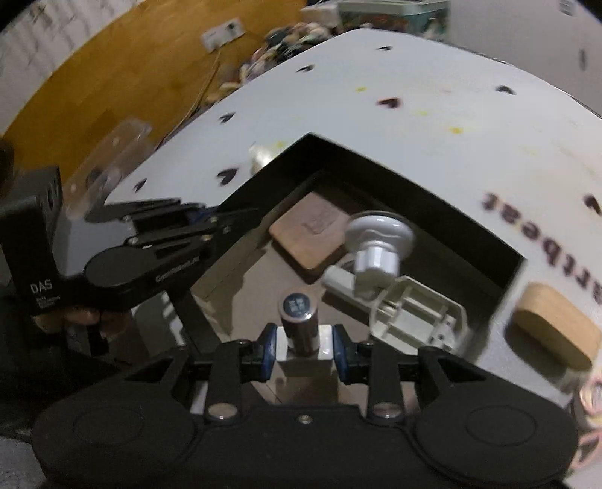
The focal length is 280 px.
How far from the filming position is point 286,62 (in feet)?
1.592

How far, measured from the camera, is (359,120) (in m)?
0.321

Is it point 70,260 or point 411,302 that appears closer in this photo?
point 70,260

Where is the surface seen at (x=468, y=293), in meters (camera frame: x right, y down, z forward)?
(0.123, 0.025, 0.188)

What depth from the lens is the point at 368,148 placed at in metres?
0.294

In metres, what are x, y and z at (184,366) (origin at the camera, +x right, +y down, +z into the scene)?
(-0.038, 0.033, 0.076)

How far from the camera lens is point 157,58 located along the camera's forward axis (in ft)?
2.345

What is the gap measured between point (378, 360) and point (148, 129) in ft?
2.582

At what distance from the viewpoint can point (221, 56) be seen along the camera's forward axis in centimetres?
85.8

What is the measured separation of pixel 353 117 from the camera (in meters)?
0.327

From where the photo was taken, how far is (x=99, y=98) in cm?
67.6

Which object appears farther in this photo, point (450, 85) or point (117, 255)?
point (450, 85)

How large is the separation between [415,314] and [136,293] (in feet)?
0.589

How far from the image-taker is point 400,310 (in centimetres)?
18.5

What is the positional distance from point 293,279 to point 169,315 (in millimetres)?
145

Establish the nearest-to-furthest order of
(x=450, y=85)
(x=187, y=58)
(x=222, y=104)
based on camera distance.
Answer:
(x=450, y=85) → (x=222, y=104) → (x=187, y=58)

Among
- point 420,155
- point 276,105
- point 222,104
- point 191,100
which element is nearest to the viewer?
point 420,155

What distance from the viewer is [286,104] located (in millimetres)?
387

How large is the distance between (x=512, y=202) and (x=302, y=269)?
214 mm

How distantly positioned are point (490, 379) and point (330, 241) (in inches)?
7.04

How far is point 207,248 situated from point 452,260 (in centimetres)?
17.7

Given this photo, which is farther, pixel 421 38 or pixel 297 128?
pixel 421 38

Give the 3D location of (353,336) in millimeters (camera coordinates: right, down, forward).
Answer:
(34, 57, 204)
